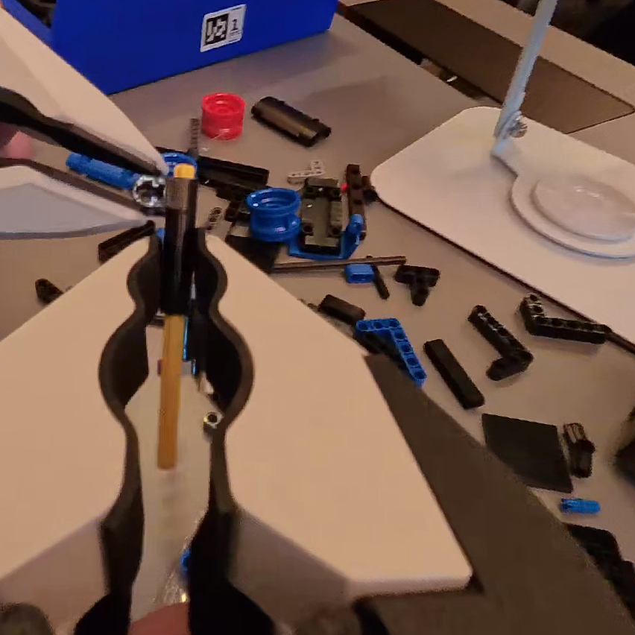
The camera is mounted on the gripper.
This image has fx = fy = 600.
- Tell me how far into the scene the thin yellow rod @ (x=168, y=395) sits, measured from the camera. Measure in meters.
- Close to 0.14 meters.
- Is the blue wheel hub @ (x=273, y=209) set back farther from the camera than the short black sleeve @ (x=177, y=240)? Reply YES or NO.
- YES.
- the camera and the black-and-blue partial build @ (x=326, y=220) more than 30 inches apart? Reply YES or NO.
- NO.
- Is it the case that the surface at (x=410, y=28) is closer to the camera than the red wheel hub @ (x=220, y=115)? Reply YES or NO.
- NO.
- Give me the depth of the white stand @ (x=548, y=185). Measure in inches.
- Looks like 17 inches.
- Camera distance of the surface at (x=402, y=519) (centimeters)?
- About 7 centimeters.
